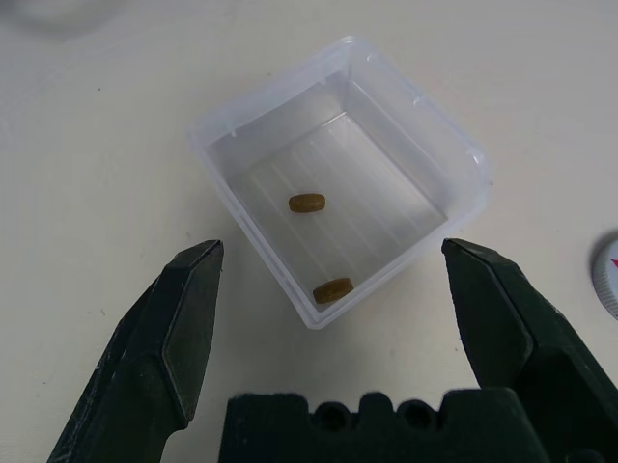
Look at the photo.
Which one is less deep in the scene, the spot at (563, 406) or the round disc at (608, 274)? the spot at (563, 406)
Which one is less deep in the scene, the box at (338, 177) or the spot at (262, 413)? the spot at (262, 413)
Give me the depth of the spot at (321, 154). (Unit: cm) 19.0 cm
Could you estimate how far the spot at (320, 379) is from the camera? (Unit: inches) 5.9 in
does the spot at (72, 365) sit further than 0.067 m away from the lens yep
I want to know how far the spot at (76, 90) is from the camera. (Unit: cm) 21.9 cm
